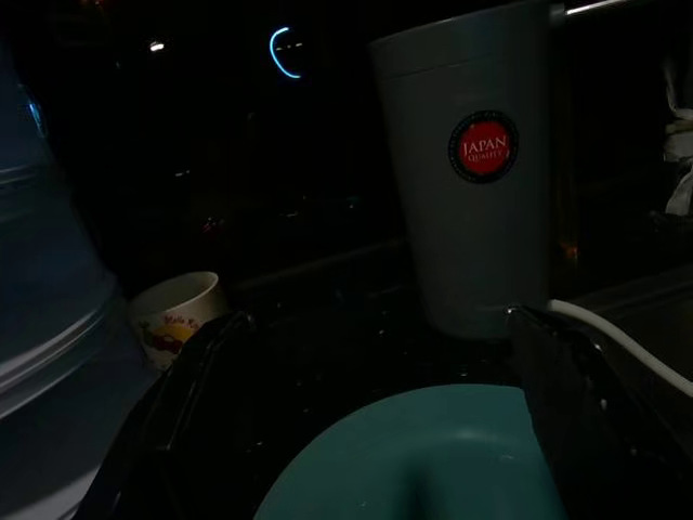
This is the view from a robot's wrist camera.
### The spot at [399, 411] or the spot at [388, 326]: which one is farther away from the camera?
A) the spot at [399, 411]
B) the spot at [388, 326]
B) the spot at [388, 326]

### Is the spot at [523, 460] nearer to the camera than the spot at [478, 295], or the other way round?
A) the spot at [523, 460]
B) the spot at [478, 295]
A) the spot at [523, 460]

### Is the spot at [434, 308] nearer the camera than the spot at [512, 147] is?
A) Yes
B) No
B) No

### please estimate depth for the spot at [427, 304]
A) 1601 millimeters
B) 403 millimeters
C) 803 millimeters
B) 403 millimeters

